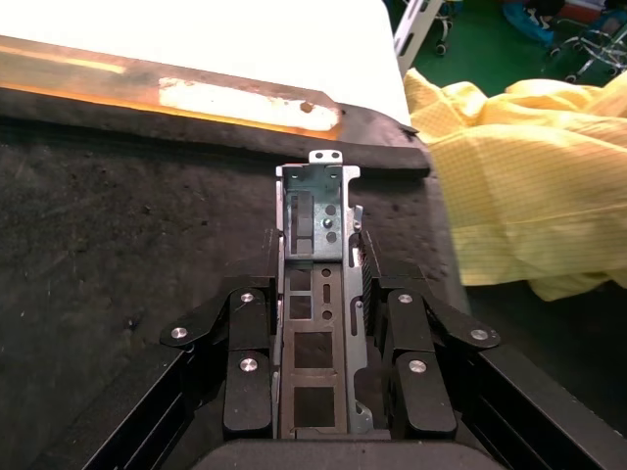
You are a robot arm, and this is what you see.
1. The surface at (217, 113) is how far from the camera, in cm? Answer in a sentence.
From where the picture was taken, the surface at (217, 113) is about 27.9 centimetres away.
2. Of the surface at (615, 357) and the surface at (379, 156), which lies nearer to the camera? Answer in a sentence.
Between the surface at (615, 357) and the surface at (379, 156), the lens is nearest to the surface at (379, 156).
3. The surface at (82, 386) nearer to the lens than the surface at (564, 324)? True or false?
true
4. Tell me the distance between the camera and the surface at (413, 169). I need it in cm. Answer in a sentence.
The camera sees the surface at (413, 169) at a depth of 29.4 centimetres.
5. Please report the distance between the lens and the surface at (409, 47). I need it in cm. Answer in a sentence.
In this image, the depth of the surface at (409, 47) is roughly 43.5 centimetres.
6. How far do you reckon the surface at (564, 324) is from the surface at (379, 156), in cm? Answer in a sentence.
The surface at (564, 324) and the surface at (379, 156) sit about 23.3 centimetres from each other.
